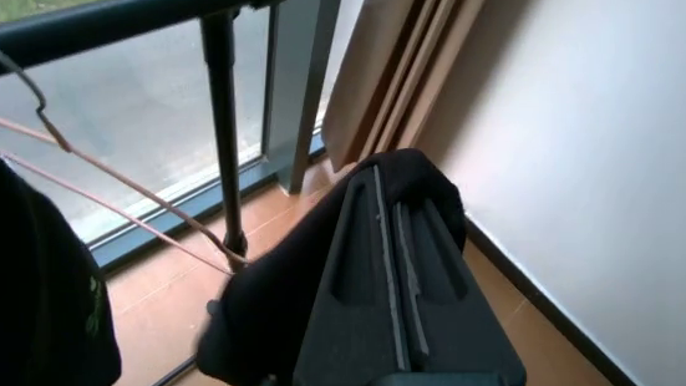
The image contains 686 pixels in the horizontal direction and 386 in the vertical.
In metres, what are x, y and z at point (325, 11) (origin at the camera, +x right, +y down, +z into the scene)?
(-0.041, -0.448, 1.012)

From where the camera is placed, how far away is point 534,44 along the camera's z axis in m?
1.099

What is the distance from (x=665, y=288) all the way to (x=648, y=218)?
221mm

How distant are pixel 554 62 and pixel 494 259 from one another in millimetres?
793

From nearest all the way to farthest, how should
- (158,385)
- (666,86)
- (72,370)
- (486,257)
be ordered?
(72,370)
(666,86)
(158,385)
(486,257)

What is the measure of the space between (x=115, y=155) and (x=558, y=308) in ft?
5.102

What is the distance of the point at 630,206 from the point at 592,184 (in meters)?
0.111

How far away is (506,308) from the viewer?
4.917 ft

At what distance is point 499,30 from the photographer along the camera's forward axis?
1.163m

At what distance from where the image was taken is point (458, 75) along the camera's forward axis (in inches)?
53.12

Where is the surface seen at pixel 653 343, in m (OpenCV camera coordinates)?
(0.954, 0.462, 1.211)

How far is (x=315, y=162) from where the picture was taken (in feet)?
5.941

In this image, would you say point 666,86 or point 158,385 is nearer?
point 666,86

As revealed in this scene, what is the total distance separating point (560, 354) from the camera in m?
1.436

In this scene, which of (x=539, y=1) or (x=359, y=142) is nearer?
(x=539, y=1)

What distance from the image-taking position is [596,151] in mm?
1090

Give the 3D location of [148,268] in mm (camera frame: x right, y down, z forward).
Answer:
(-657, 255, 1400)

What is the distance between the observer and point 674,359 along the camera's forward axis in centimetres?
117.7

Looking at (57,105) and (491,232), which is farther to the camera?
(491,232)

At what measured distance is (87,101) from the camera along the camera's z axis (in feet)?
3.427

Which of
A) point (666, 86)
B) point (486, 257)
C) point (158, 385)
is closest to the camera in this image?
point (666, 86)

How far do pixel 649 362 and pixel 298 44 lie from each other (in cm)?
145.0

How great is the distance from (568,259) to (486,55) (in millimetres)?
719
